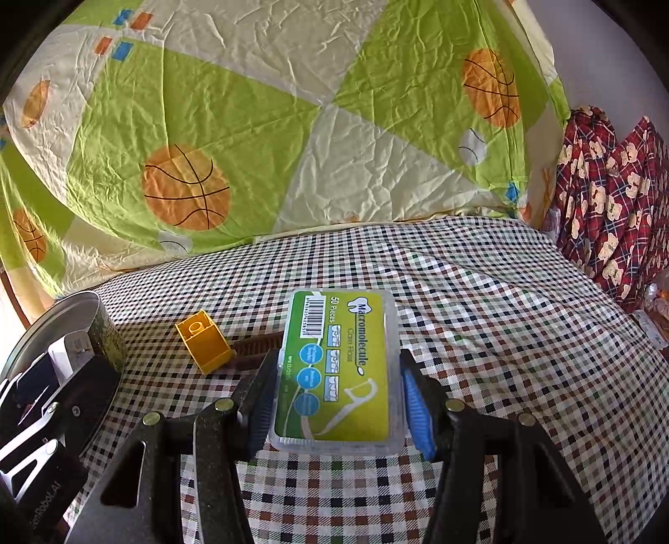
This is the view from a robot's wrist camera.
**What's the distance to the point at (358, 502) from the camera position?
a: 10.8 centimetres b: 64.6 centimetres c: 19.6 centimetres d: 35.6 centimetres**
a

**farther from camera: the floss box at pixel (337, 368) or the point at (507, 293)?
a: the floss box at pixel (337, 368) b: the point at (507, 293)**
b

**Ranking the point at (313, 332) and the point at (435, 319) by distance from the camera, which comes out farther?
a: the point at (435, 319) b: the point at (313, 332)**
a

**Find out if the point at (395, 134) is farther than 18 centimetres from the camera
a: Yes b: No**
a

**For my depth test, please say which of the point at (160, 353) and the point at (361, 387) is the farther object.
a: the point at (160, 353) b: the point at (361, 387)**
a

**Between the point at (395, 134) and the floss box at pixel (337, 368), how far is it?
a: 37.4 centimetres b: 113.3 centimetres c: 65.1 centimetres d: 197.3 centimetres**
a

**The point at (313, 332) to the point at (507, 293), how far?
a: 24.0 centimetres b: 44.8 centimetres**
a

